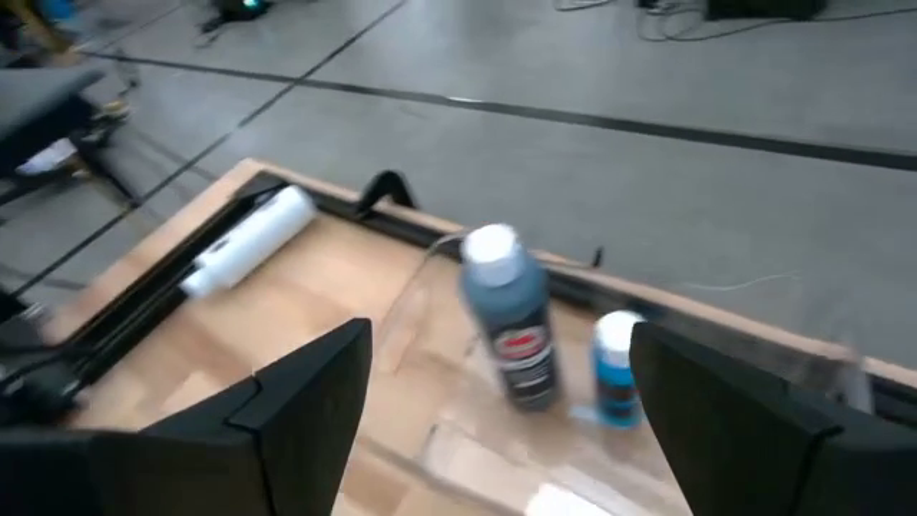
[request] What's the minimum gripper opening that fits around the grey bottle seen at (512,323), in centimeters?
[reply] 4.4 cm
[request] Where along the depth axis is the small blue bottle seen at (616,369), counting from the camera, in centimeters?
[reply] 27.4 cm
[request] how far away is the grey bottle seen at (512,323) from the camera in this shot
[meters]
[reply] 0.269 m
